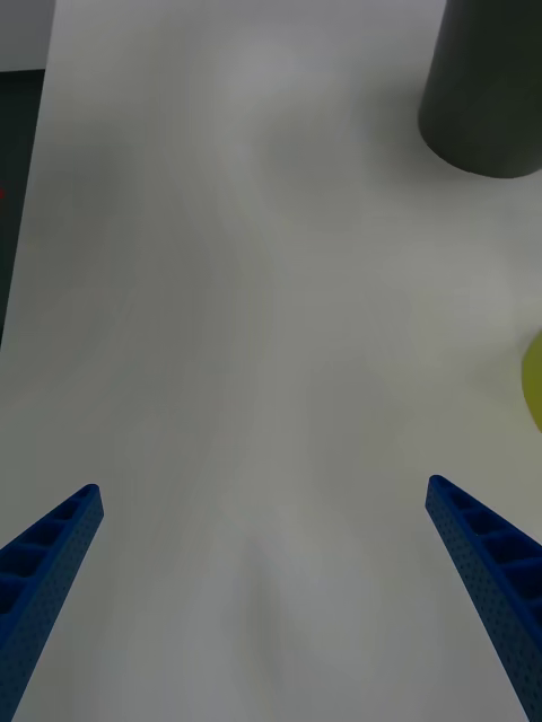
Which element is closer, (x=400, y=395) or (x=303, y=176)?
(x=400, y=395)

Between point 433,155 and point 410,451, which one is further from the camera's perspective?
point 433,155

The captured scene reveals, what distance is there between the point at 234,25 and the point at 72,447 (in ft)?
1.85

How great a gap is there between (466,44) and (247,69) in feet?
0.84

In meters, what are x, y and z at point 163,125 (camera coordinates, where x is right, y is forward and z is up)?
(-0.112, 0.479, 0.260)

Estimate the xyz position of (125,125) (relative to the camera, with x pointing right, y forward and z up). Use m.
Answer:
(-0.151, 0.473, 0.257)

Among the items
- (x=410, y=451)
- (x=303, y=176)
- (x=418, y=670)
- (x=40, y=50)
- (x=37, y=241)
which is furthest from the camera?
(x=40, y=50)

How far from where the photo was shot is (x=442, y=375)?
14.79 inches

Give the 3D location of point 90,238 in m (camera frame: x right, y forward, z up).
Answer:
(-0.161, 0.406, 0.116)

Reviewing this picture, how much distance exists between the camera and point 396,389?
0.37 metres

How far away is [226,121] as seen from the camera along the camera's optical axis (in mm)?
491

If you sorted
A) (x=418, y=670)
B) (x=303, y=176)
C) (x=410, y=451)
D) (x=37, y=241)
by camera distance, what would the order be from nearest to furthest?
(x=418, y=670), (x=410, y=451), (x=37, y=241), (x=303, y=176)

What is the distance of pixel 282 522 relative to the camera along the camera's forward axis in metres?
0.32

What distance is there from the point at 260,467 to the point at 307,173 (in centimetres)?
31.3

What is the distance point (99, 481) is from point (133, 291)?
0.533 feet

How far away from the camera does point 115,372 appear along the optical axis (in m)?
0.35

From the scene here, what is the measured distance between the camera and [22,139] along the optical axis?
149.7 centimetres

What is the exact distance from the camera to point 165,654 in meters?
0.27

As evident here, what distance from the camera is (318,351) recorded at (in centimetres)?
37.7

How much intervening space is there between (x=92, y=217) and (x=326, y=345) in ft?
0.82

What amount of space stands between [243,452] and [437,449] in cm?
15.2

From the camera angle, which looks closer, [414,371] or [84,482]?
[84,482]

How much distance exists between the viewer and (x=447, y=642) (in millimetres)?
293
